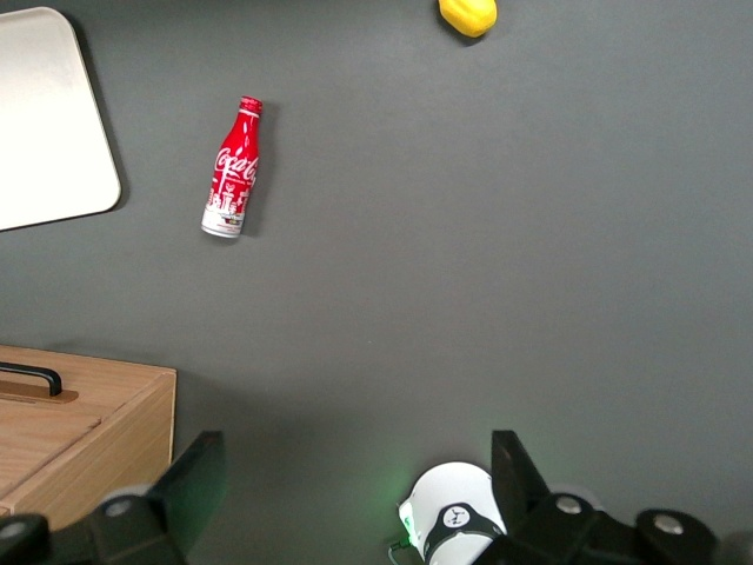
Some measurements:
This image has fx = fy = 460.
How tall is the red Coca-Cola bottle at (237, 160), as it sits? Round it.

~4 centimetres

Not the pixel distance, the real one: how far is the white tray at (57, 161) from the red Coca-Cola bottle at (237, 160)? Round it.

~27 centimetres

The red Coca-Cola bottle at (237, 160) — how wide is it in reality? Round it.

~5 centimetres

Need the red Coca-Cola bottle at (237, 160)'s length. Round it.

~19 centimetres

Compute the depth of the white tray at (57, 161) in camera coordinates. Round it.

~64 centimetres

